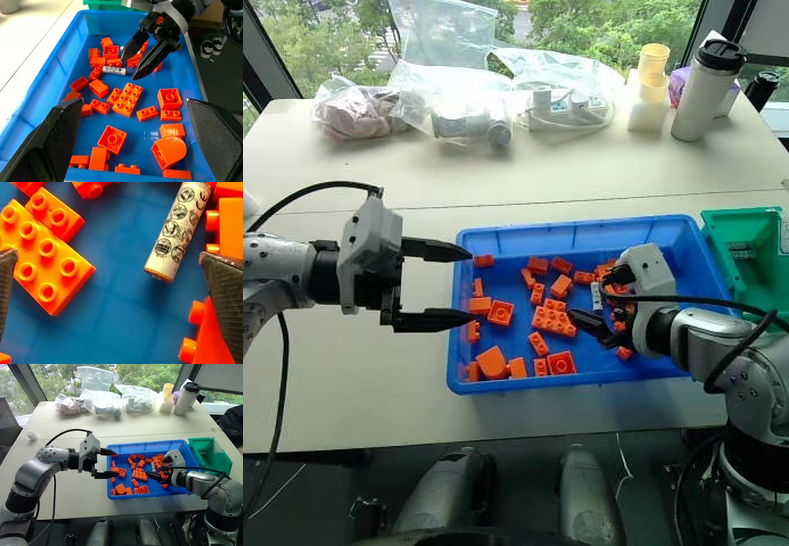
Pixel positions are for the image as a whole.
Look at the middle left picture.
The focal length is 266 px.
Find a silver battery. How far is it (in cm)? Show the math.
Position in the image: (178, 229)
Opposite edges: (164, 223), (192, 235)
Size in pixels = sqrt((192 - 164)**2 + (235 - 223)**2) = 30 px
True size ~ 1.3 cm
Distance from the camera = focal length * true size / size in pixels = 266 * 1.3 / 30 = 11.5 cm
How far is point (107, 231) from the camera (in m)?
0.14
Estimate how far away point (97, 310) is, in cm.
12.9
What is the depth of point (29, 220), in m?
0.14
